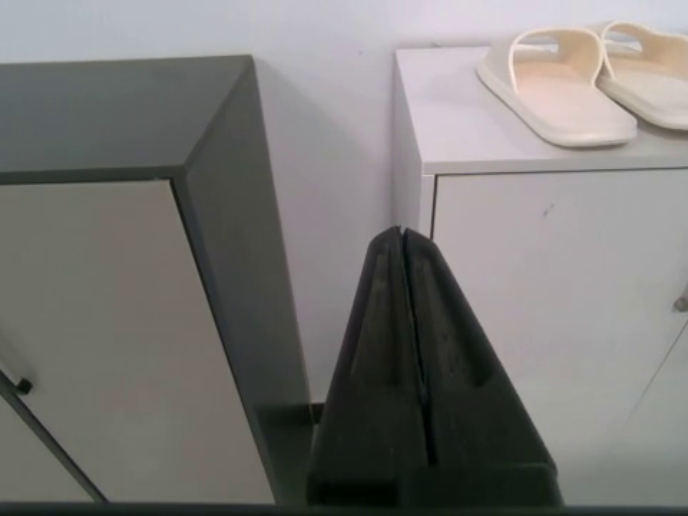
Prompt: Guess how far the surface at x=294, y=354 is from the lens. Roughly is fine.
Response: 29 inches

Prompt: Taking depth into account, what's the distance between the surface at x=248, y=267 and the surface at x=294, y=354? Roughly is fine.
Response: 12 inches

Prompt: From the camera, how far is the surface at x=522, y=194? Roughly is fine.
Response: 12 inches

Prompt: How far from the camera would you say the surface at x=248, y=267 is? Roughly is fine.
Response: 18 inches

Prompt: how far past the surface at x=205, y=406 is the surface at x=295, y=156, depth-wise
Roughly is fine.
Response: 4 inches

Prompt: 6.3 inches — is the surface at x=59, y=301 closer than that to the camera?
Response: no

